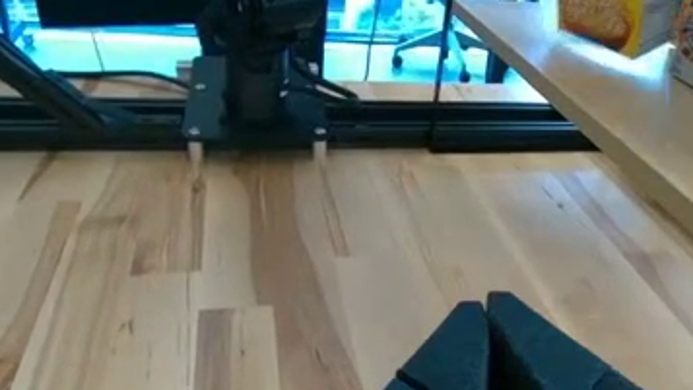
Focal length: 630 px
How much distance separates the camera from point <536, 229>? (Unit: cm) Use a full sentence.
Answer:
The distance between the lens and point <536, 229> is 49.6 centimetres.
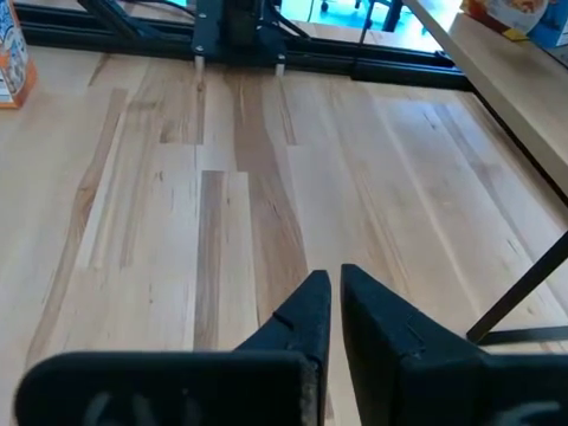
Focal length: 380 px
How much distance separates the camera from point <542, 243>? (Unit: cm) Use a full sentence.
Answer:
The distance between the lens and point <542, 243> is 37.6 centimetres.
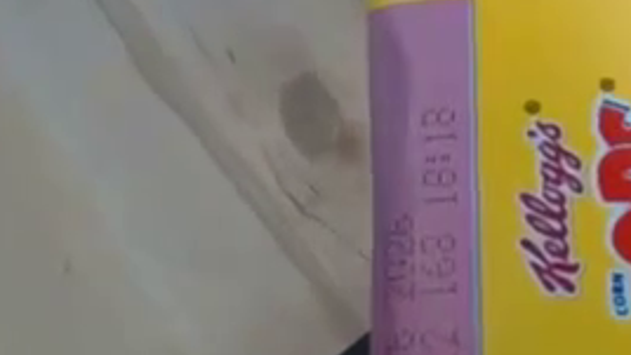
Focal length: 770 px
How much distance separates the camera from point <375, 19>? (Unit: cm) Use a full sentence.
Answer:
The distance between the lens and point <375, 19> is 8.9 centimetres.
